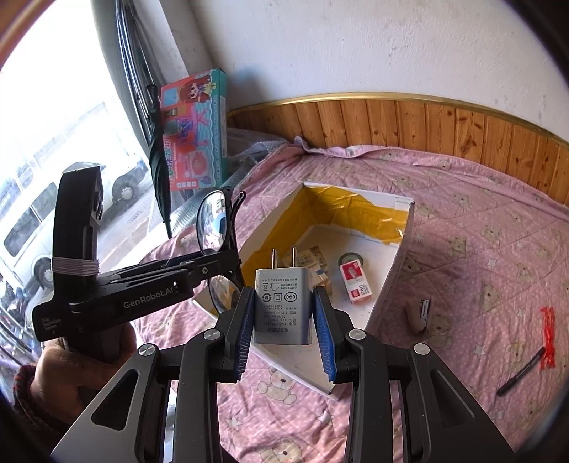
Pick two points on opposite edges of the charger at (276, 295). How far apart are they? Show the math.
Physical span ≈ 2.9 cm
Opposite edges: (257, 295), (310, 296)
Apparent span = √((310 - 257)² + (296 - 295)²) = 53 px
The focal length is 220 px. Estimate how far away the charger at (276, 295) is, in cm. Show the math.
Distance from the camera = focal length · physical span / apparent span = 220 · 2.9 / 53 = 12.0 cm
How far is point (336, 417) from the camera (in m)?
0.216
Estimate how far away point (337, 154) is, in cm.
70.5
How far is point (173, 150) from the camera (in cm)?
78.2
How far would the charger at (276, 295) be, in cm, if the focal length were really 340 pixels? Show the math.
Distance from the camera = focal length · physical span / apparent span = 340 · 2.9 / 53 = 18.6 cm
